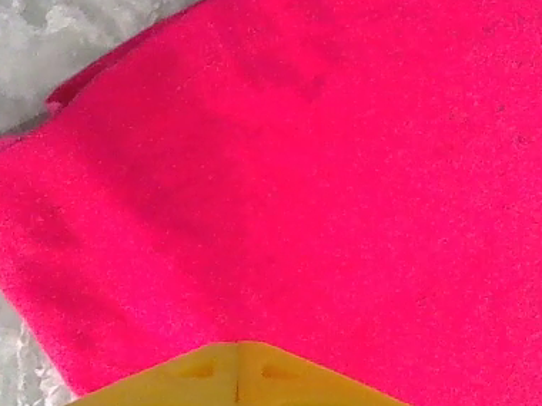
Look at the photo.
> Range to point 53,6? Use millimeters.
147 millimeters
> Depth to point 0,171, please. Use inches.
6 inches
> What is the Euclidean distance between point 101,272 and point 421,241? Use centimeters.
14 centimeters
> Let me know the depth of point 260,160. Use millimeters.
195 millimeters
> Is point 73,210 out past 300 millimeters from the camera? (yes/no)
no
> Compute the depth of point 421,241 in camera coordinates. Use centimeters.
25 centimeters
